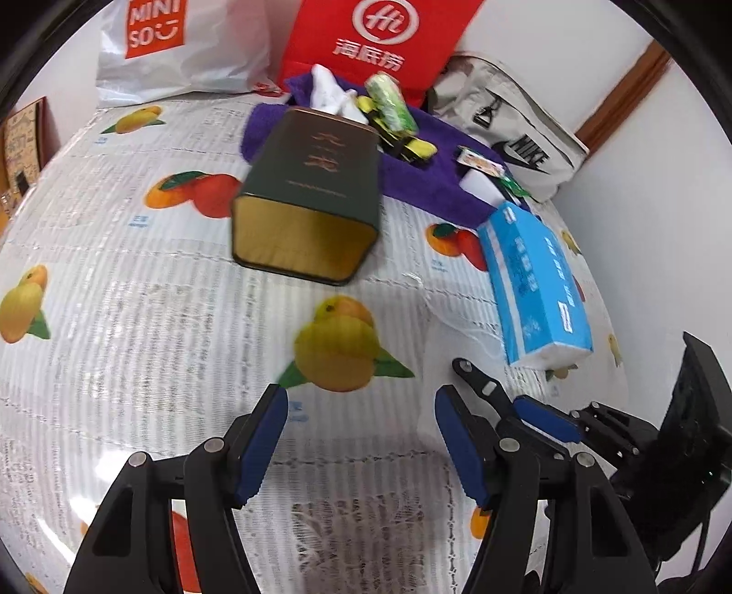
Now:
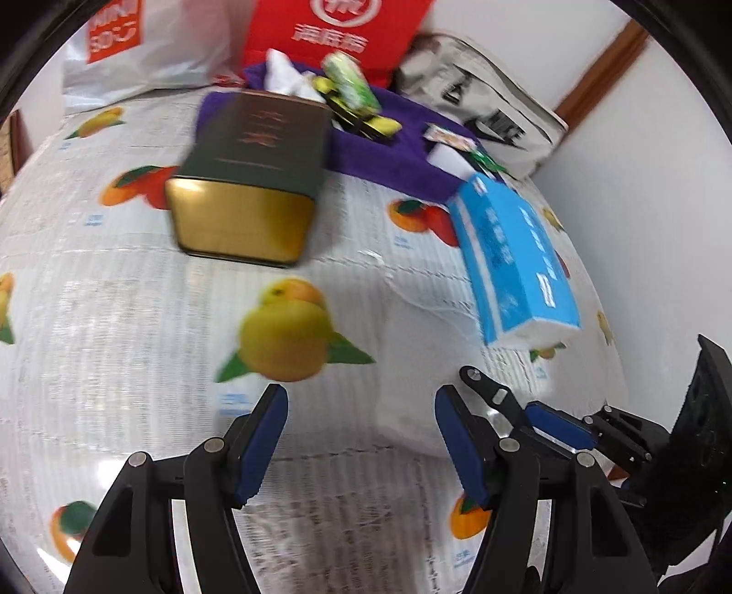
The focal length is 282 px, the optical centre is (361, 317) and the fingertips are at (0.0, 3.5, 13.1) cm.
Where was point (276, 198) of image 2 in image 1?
[337, 223]
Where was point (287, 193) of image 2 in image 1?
[348, 219]
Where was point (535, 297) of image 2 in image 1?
[556, 324]
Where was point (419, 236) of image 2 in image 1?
[452, 260]
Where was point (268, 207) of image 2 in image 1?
[328, 230]
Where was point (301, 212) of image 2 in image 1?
[359, 237]
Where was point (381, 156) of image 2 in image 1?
[419, 180]
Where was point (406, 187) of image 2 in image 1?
[442, 211]
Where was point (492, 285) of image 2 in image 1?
[517, 309]
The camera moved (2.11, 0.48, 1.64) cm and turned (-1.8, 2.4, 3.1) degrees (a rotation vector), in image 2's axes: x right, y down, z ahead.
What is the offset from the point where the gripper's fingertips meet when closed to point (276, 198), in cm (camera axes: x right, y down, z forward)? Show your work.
Match in image 1: (337, 223)
Lens distortion: too large to triangulate
Depth by eye ~ 11.8 cm
Right of the camera ~ -4.0 cm
Down from the camera ~ -5.5 cm
Offset = (right, down, depth) - fingertips = (-4.0, -5.5, 11.8) - (0.0, 3.5, 13.1) = (-4.0, -9.0, -1.3) cm
Between the fingers? no
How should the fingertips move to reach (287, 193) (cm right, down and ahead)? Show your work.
Match in image 1: (348, 219)
Lens distortion: too large to triangulate
Depth by eye ~ 11.6 cm
Right of the camera ~ -3.4 cm
Down from the camera ~ -5.7 cm
Offset = (right, down, depth) - fingertips = (-3.4, -5.7, 11.6) - (0.0, 3.5, 13.1) = (-3.4, -9.2, -1.5) cm
Between the fingers? no
